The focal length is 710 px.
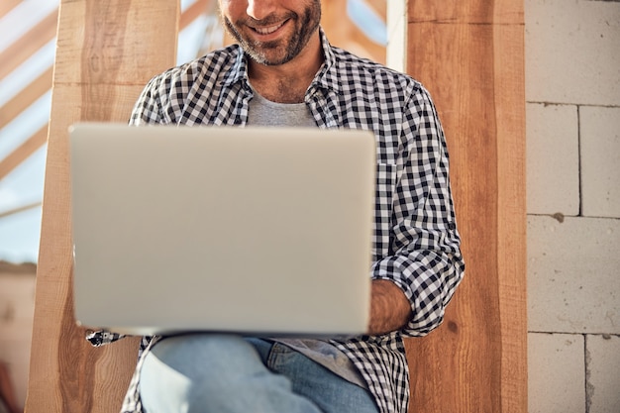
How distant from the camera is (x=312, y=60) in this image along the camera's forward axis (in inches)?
64.9

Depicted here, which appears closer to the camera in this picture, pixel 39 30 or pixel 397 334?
pixel 397 334

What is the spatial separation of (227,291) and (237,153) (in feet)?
0.53

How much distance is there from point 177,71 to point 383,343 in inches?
29.0

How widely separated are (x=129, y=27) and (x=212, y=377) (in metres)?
1.14

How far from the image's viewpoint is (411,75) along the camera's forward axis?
1.71 meters

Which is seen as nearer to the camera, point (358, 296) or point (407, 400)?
point (358, 296)

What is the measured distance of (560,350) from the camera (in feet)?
5.74

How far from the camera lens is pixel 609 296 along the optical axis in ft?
5.80

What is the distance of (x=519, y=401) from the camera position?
1587 millimetres

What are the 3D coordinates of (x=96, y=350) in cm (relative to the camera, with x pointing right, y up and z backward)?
(-49, -33, -163)

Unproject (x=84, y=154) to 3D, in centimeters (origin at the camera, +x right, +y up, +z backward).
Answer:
(-26, 6, -82)

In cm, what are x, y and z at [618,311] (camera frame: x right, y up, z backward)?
(77, -26, -177)

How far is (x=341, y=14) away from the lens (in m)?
4.44

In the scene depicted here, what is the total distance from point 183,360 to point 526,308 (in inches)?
37.9

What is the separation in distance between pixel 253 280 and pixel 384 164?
2.24 ft

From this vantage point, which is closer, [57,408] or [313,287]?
[313,287]

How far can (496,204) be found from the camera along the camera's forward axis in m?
1.65

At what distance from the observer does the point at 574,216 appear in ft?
5.87

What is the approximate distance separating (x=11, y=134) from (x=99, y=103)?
3290 millimetres

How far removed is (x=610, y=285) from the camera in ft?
5.80

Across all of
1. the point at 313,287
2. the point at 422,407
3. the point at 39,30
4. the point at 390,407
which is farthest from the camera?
the point at 39,30

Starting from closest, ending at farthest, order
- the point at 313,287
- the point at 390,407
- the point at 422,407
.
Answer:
the point at 313,287 < the point at 390,407 < the point at 422,407
